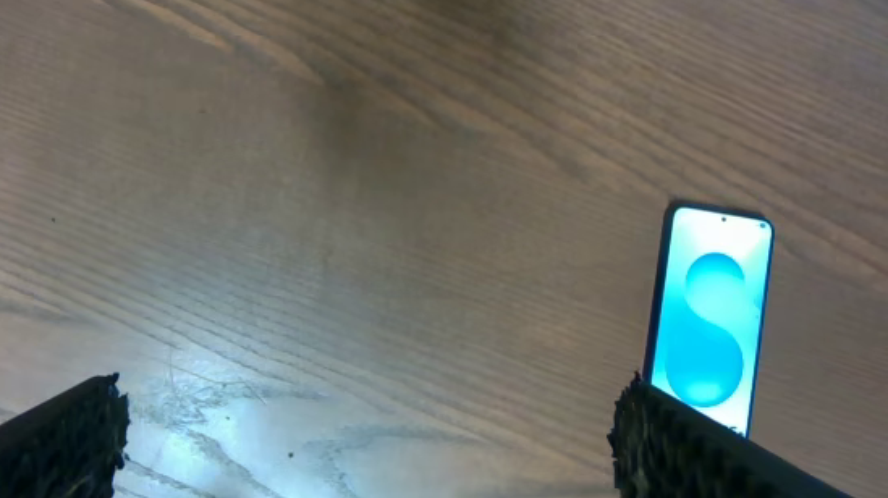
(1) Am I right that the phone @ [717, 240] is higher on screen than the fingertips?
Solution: yes
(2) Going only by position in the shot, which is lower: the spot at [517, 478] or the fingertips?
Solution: the spot at [517, 478]
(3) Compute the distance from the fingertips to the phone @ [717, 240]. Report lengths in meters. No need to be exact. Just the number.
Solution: 0.34
